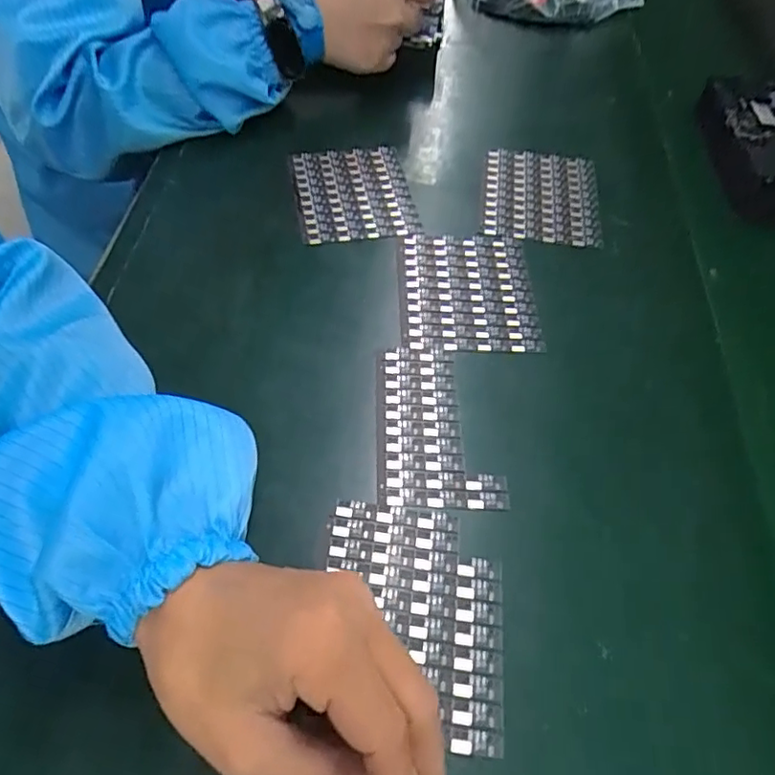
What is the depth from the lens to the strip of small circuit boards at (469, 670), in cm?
26.1
